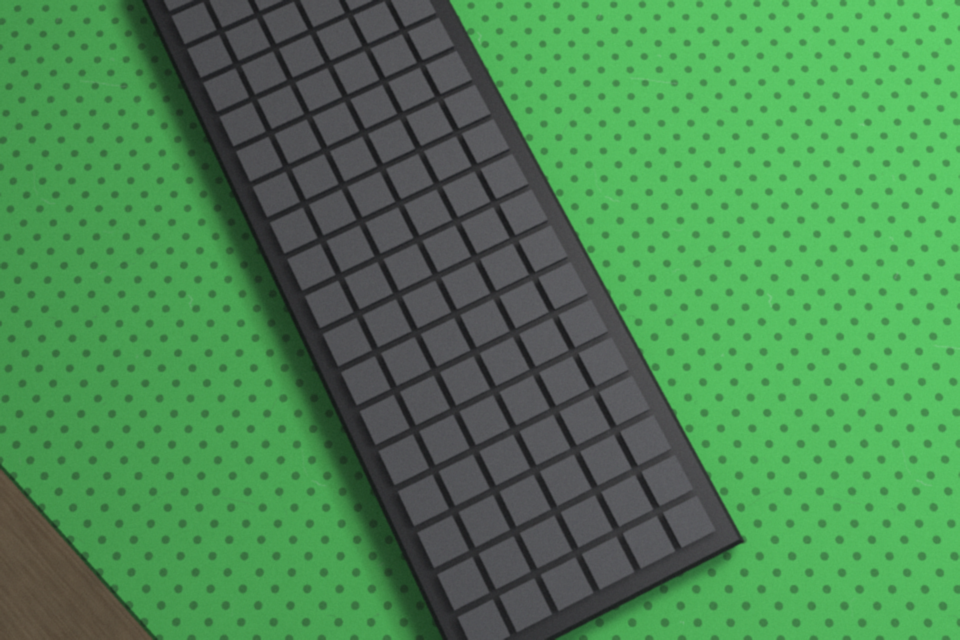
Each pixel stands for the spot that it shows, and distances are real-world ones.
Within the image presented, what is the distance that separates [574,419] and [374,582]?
11.0 cm

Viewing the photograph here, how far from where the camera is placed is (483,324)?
1.727 ft

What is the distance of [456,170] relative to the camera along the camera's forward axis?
0.545 metres

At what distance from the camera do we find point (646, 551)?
0.501 meters

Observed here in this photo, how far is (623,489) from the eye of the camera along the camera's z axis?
1.665 feet

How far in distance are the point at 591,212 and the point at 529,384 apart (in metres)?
0.091

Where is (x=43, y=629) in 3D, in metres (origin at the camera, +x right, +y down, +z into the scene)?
(-0.434, 0.308, 1.208)

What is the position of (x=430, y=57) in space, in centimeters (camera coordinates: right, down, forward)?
(-2.3, -12.1, 56.1)

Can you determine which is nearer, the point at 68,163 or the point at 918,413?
the point at 918,413

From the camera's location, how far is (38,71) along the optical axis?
579 millimetres

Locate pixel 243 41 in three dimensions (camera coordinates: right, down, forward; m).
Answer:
(-0.110, -0.129, 0.563)

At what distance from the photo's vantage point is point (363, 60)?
1.836ft

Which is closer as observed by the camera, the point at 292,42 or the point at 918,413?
the point at 918,413

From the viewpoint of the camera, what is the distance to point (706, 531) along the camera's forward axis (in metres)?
0.502

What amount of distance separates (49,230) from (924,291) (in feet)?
1.307

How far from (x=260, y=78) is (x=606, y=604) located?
0.920 ft

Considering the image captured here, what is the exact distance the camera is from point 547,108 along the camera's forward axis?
571mm

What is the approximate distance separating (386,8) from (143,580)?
0.916ft

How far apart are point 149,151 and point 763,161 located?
0.286 metres

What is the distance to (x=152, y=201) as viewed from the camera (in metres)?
0.562
